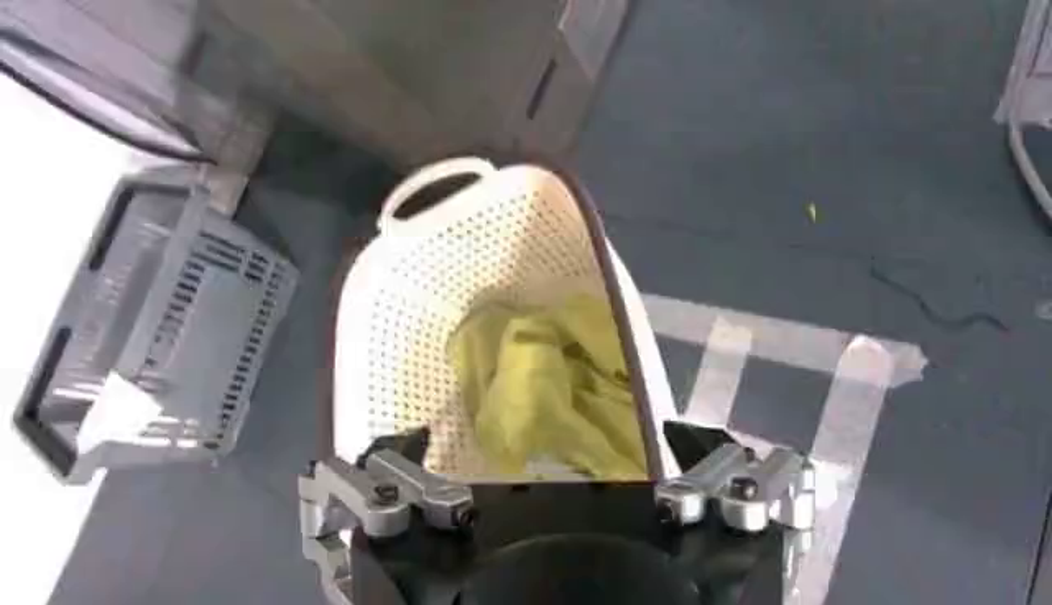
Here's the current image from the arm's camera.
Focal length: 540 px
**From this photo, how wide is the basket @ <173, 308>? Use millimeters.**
About 254mm, judging by the image.

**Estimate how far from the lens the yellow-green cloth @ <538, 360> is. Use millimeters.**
Approximately 462mm.

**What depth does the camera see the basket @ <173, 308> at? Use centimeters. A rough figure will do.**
62cm, roughly.

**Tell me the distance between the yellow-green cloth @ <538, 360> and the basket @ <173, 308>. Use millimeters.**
That's roughly 445mm.

